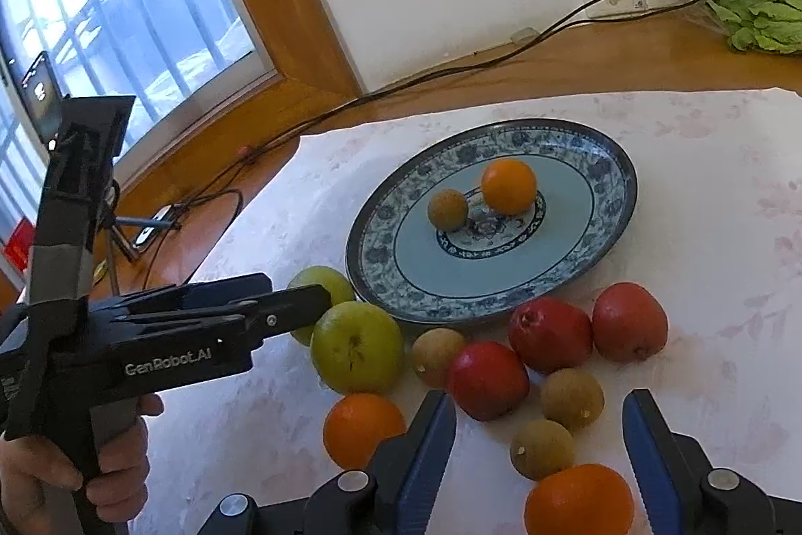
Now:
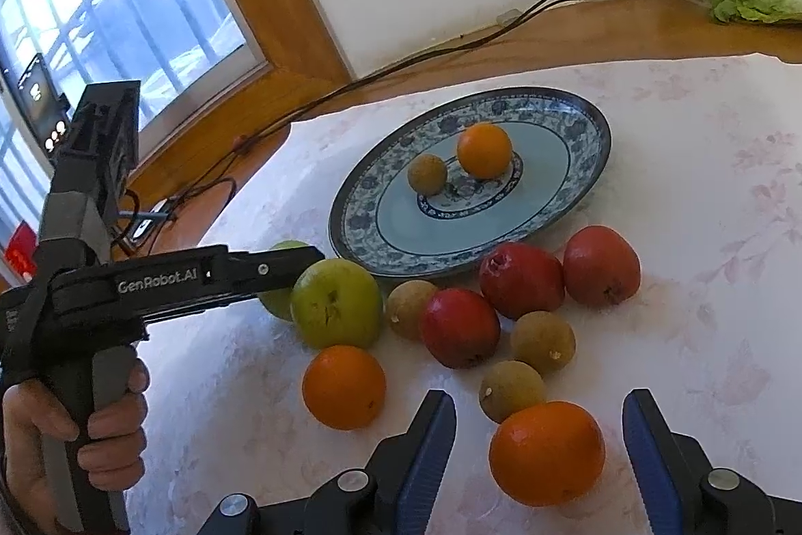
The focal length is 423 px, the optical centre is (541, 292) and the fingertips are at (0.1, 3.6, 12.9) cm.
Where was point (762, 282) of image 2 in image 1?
[783, 339]
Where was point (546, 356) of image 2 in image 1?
[576, 415]
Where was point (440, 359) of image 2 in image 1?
[468, 411]
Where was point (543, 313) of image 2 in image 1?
[573, 371]
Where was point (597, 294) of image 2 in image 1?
[625, 351]
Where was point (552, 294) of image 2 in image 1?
[582, 350]
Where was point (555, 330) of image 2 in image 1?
[585, 390]
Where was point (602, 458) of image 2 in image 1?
[631, 517]
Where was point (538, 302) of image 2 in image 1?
[568, 358]
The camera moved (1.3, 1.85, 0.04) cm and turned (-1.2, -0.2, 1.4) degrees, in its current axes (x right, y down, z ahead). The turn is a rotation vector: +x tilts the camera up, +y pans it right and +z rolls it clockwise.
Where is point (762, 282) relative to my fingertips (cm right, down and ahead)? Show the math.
In image 1: (783, 339)
Lens distortion: too large to triangulate
Estimated depth ≈ 16.0 cm
Right of the camera ≈ 9.3 cm
Down from the camera ≈ -0.4 cm
Offset = (right, down, depth) − fingertips = (9.3, -0.4, 16.0) − (0.1, 3.6, 12.9) = (9.2, -4.0, 3.1) cm
Would closing now pinch that exact spot? no
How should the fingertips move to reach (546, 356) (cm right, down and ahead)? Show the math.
In image 1: (576, 415)
Lens distortion: small
Without the rotation = (576, 415) rotated by (1.2, 0.2, -1.4) degrees = (580, 405)
Shift in y = 405 − 356 = 49 px
Pixels from centre = 405 − 292 = 113 px
Depth = (focal length × move down − pixels from centre × move ahead) ÷ shift = (423 × 1.85 − 113 × 0.04) ÷ 49 = (782.55 − 4.52) ÷ 49 = 778.03 ÷ 49 = 15.9 cm
Right of the camera = (x − centre x) × depth ÷ focal length = (546 − 541) × 15.9 ÷ 423 = 0.2 cm
Down from the camera = (y − centre y) × depth ÷ focal length = (356 − 292) × 15.9 ÷ 423 = 2.4 cm
Offset = (right, down, depth) − fingertips = (0.2, 2.4, 15.9) − (0.1, 3.6, 12.9) = (0.1, -1.2, 3.0) cm
Would closing now pinch that exact spot? no
